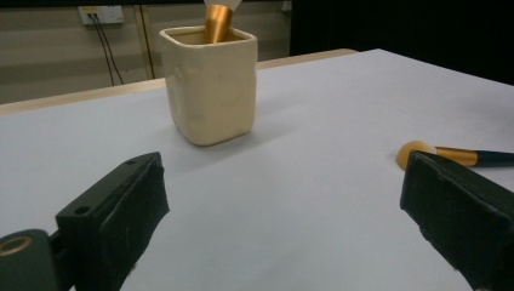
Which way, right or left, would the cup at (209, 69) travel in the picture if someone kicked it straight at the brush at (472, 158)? Right.
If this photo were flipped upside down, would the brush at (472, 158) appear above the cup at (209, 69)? Yes.
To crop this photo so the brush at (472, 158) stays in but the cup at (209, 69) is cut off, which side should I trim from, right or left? Left.
